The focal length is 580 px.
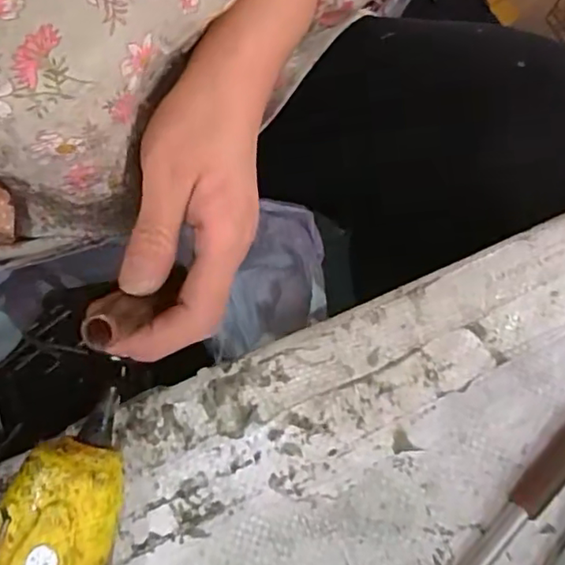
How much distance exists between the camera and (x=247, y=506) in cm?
26.2

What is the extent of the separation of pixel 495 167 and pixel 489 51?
0.071 m

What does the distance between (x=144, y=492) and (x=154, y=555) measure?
0.025 metres

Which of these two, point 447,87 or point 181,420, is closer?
point 181,420

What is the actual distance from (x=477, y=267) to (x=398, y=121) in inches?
5.80

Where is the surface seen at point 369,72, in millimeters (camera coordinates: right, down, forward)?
(63, -156, 412)

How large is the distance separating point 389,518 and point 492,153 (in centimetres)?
22.0

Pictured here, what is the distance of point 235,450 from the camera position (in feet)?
0.867

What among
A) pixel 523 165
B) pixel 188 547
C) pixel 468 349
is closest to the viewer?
pixel 188 547

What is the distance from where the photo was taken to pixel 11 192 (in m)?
0.309

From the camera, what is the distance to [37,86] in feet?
0.557

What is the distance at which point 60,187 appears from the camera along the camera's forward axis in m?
0.216

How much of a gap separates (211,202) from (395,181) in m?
0.229

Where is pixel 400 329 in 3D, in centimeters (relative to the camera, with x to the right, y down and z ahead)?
(5.5, 2.0, 28.9)

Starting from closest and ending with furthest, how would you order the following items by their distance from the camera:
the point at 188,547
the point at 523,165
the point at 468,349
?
the point at 188,547
the point at 468,349
the point at 523,165

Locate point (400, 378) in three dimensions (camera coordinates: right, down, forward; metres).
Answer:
(0.053, 0.041, 0.282)

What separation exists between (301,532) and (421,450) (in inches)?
2.55

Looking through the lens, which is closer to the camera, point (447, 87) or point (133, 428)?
point (133, 428)

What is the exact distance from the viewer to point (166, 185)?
0.729ft

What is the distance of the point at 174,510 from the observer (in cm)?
25.6

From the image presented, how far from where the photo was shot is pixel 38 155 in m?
0.189

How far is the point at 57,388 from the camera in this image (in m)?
0.620
